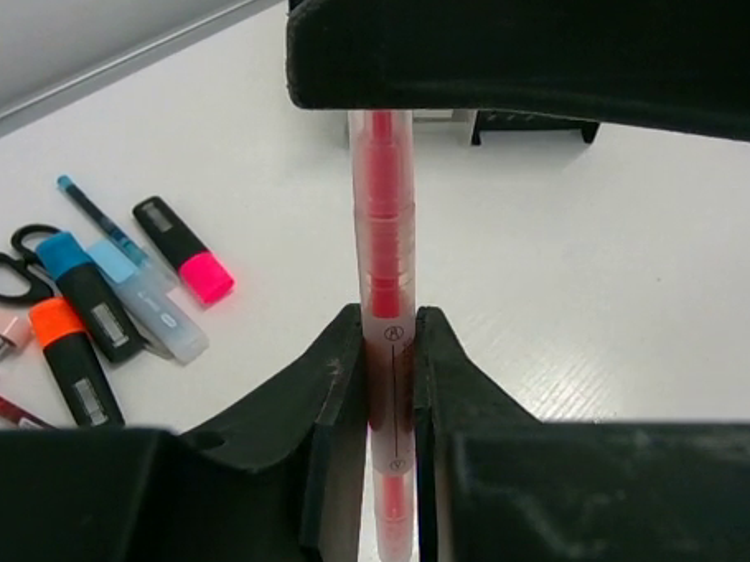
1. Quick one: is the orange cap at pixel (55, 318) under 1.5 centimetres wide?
No
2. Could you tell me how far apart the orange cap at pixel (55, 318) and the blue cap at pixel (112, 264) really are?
5.1 centimetres
